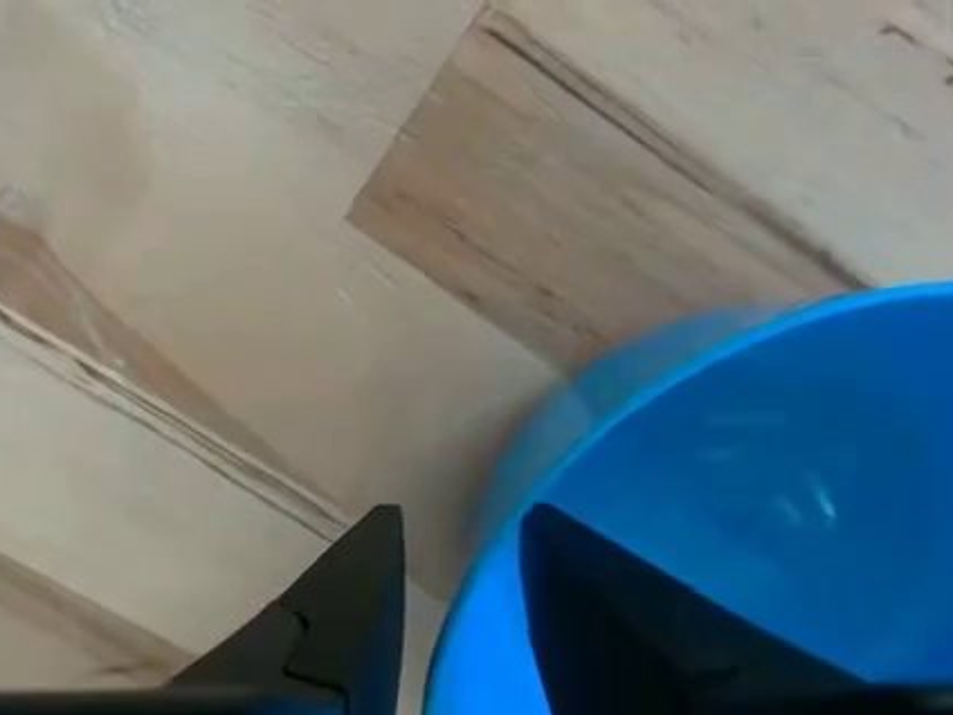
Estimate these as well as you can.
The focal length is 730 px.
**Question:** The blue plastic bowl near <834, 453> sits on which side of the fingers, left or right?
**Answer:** right

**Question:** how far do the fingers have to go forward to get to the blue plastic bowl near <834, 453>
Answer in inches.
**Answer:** 1.0

